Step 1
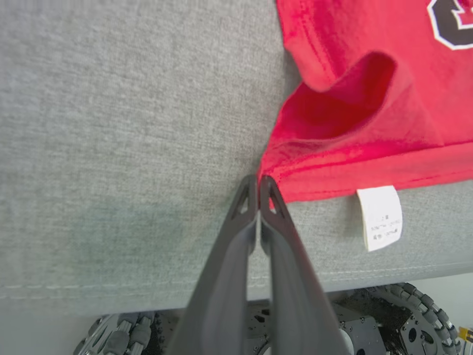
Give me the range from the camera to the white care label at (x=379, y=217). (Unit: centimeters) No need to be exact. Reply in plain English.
Somewhere near 13 centimeters.

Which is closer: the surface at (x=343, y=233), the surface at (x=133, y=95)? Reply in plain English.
The surface at (x=133, y=95), it seems.

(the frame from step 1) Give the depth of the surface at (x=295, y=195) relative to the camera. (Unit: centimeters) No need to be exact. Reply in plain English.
12 centimeters.

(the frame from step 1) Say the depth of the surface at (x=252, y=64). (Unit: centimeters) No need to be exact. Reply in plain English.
Somewhere near 11 centimeters.

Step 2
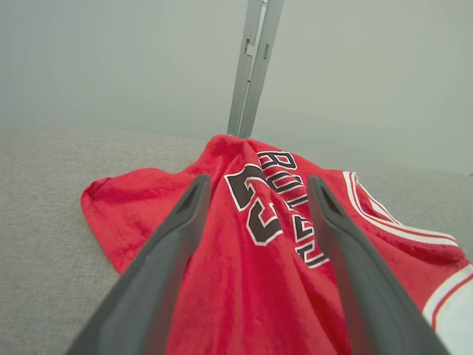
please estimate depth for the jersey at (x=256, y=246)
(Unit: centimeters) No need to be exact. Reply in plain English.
It's about 20 centimeters away.

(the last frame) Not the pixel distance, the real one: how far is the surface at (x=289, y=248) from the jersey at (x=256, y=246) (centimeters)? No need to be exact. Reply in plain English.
About 3 centimeters.

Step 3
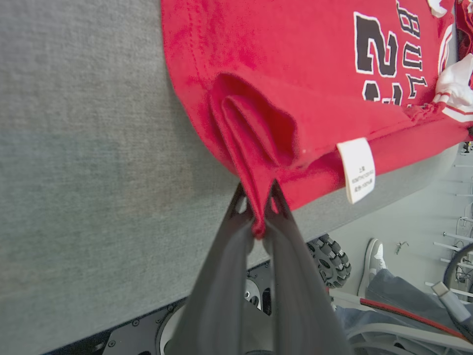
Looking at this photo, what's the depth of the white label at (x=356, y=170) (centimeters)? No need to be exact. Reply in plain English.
Approximately 12 centimeters.

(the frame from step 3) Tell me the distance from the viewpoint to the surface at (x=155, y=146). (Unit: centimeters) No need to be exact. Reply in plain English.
About 11 centimeters from the camera.

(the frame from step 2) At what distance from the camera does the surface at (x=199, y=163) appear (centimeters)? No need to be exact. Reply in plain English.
Roughly 29 centimeters.

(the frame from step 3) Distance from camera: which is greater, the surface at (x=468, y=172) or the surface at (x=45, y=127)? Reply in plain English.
Farther: the surface at (x=468, y=172)

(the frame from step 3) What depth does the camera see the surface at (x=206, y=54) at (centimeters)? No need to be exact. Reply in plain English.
It's about 11 centimeters away.

